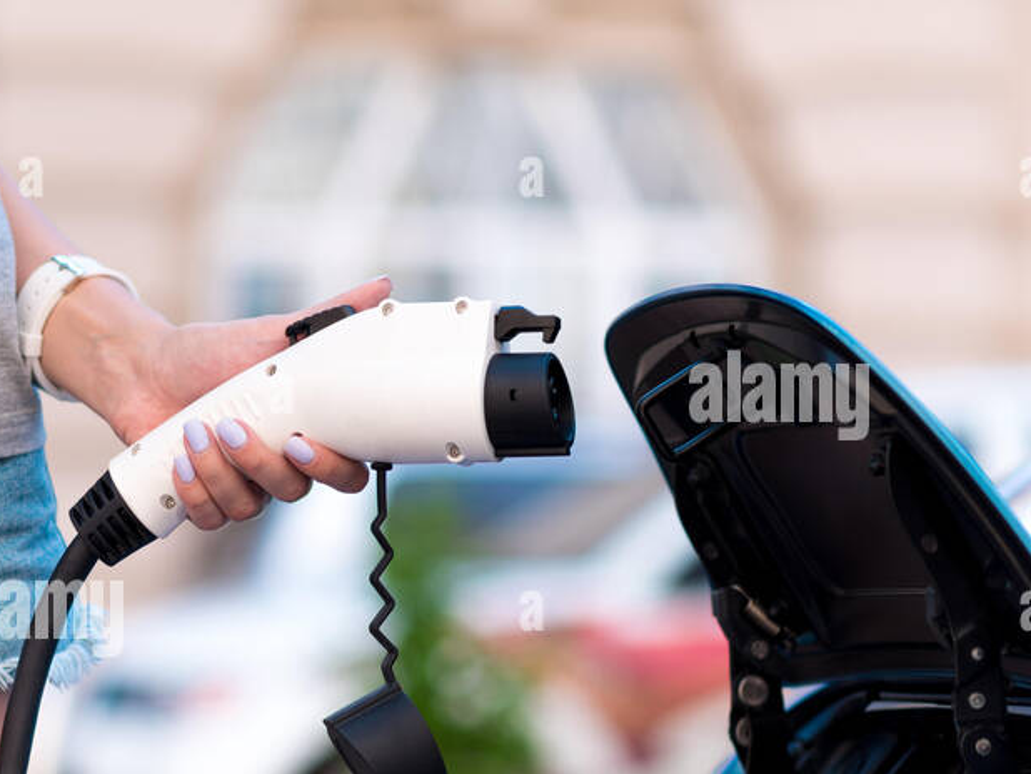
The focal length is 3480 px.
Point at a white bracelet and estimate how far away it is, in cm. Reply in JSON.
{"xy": [47, 302], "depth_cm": 176.5}
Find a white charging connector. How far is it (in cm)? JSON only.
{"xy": [361, 406], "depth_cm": 157.6}
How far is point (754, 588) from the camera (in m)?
1.59
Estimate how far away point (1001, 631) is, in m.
1.45
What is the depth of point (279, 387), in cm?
161.2
